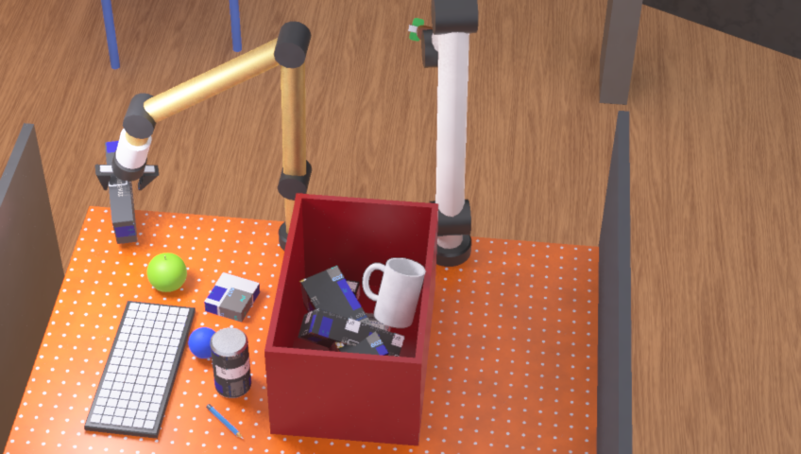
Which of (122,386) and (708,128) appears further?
(708,128)

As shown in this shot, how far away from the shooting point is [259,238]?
304.8cm

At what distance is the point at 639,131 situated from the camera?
460.0cm

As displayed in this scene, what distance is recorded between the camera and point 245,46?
15.953ft

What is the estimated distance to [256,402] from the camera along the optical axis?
2757mm

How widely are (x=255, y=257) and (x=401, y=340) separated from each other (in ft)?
1.49

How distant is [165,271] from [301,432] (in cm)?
43.0

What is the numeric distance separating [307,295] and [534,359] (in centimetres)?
43.9

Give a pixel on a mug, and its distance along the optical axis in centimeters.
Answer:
(396,291), 266.5 centimeters

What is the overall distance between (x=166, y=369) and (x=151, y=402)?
76 mm

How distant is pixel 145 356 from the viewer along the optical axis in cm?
280.8

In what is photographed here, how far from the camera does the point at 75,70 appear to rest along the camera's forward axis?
4.77 metres

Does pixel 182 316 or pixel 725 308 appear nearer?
pixel 182 316

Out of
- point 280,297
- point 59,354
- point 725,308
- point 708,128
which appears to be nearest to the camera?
point 280,297

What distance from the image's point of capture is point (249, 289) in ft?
9.56

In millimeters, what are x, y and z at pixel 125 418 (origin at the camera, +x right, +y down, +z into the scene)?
(-480, 334, 2706)

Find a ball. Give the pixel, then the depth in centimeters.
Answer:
(201, 342), 278.9 centimeters

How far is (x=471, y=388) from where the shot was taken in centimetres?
278.7

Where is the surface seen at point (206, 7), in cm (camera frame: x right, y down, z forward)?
(-62.6, -70.9, 500.6)
